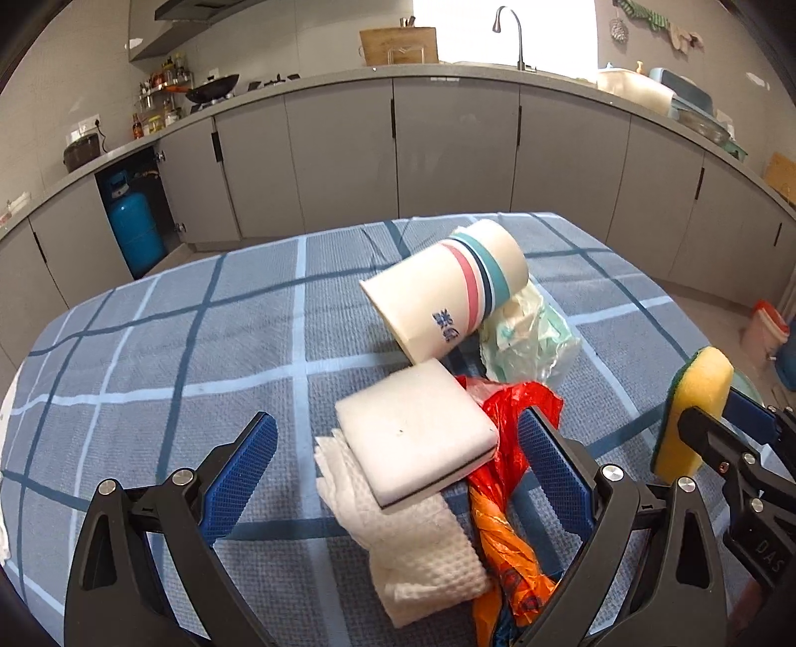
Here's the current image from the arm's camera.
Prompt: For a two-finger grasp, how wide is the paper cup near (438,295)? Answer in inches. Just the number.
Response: 2.1

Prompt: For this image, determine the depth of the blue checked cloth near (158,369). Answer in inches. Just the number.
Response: 8.1

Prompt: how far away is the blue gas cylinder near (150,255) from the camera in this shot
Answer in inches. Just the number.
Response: 50.7

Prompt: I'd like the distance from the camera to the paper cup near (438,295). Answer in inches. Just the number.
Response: 6.0

